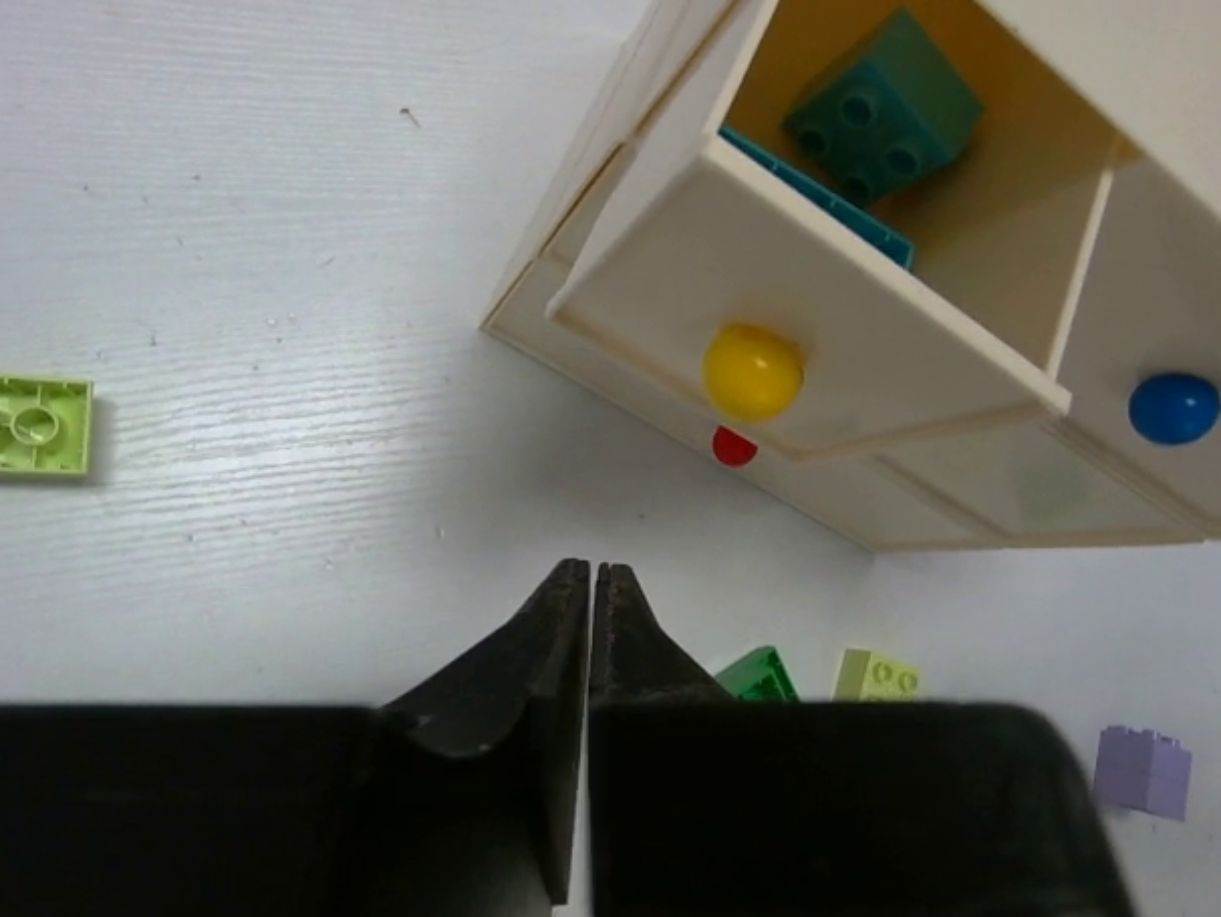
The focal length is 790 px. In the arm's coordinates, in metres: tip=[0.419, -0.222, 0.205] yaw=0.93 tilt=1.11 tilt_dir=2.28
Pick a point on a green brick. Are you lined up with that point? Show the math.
Green brick: pixel (752, 672)
Spot straight below the gripper: (419, 608)
Error right in the picture ≈ -0.004 m
Error up in the picture ≈ -0.014 m
Picture right, in the arm's axes = (cos(yaw), sin(yaw)) = (cos(0.93), sin(0.93)) = (0.598, 0.802)
Picture up, in the arm's axes = (-sin(yaw), cos(yaw)) = (-0.802, 0.598)
Move = error right × picture right + error up × picture up = -0.004 × (0.598, 0.802) + (-0.014) × (-0.802, 0.598) = (0.009, -0.012) m
Target = tip + move = (0.419, -0.222) + (0.009, -0.012) = (0.428, -0.234) m
Distance to move = √(0.009² + (-0.012)²) = 0.015 m
Lined up (within 0.02 m)? 0.015 < 0.02, so yes
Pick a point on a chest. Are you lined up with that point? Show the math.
Chest: pixel (941, 476)
Spot straight below the gripper: (419, 608)
Error right in the picture ≈ 0.170 m
Error up in the picture ≈ 0.048 m
Picture right, in the arm's axes = (cos(yaw), sin(yaw)) = (cos(0.93), sin(0.93)) = (0.598, 0.802)
Picture up, in the arm's axes = (-sin(yaw), cos(yaw)) = (-0.802, 0.598)
Move = error right × picture right + error up × picture up = 0.170 × (0.598, 0.802) + 0.048 × (-0.802, 0.598) = (0.063, 0.165) m
Target = tip + move = (0.419, -0.222) + (0.063, 0.165) = (0.482, -0.057) m
Distance to move = √(0.063² + 0.165²) = 0.177 m
Lined up (within 0.02 m)? 0.177 ≥ 0.02, so no
